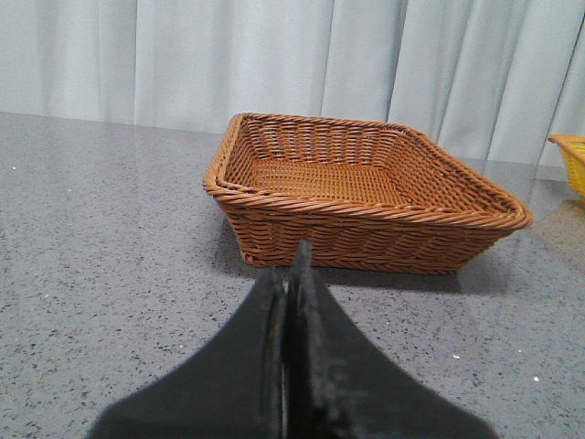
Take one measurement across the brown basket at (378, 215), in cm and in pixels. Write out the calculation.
Real size ≈ 23.6 cm
Edge pixels: (204, 188), (519, 200)
Size in the image = √((519 - 204)² + (200 - 188)²) = 315 px
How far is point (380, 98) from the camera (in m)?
0.76
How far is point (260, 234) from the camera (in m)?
0.32
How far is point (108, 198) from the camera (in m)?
0.45
